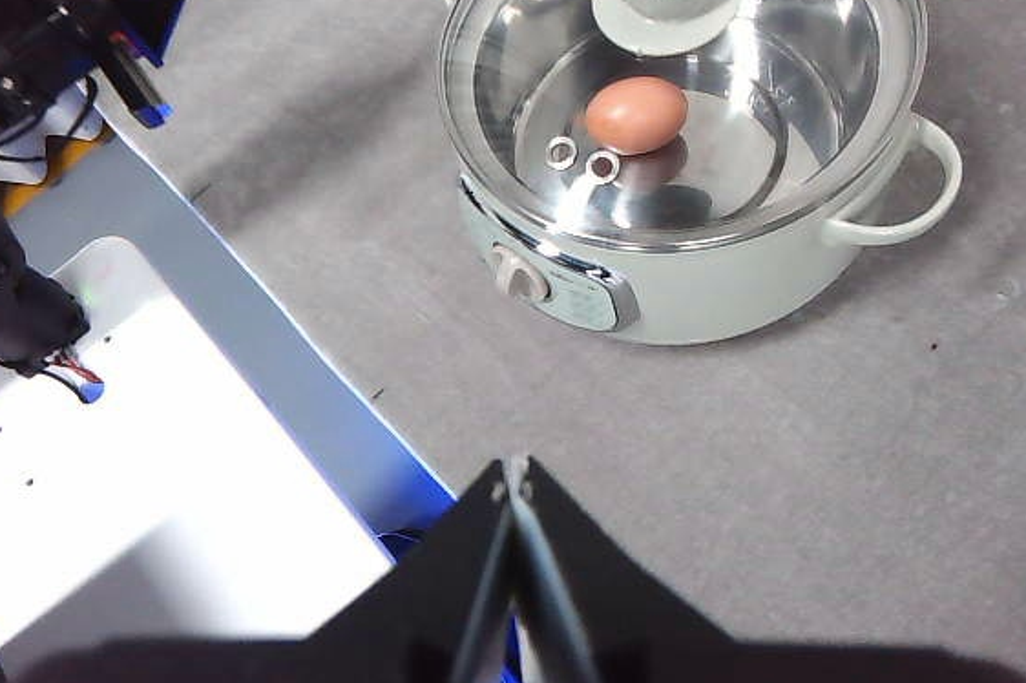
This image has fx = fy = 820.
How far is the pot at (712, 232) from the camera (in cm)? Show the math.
Actual size ~ 22.6 cm
Edges: (460, 159), (924, 48)
Size in the image = sqrt((924 - 460)**2 + (159 - 48)**2) = 477 px
Distance = focal length * actual size / size in the image = 820 * 22.6 / 477 = 38.9 cm
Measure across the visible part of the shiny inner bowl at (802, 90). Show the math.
Actual size ~ 24.1 cm
Edges: (440, 67), (921, 67)
Size in the image = 921 - 440 = 481 px
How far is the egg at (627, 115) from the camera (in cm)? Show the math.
Actual size ~ 5.3 cm
Edges: (585, 115), (685, 115)
Size in the image = 685 - 585 = 100 px
Distance = focal length * actual size / size in the image = 820 * 5.3 / 100 = 43.5 cm
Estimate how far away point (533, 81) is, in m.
0.52
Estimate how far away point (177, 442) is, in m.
0.53
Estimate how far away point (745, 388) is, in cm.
48.0
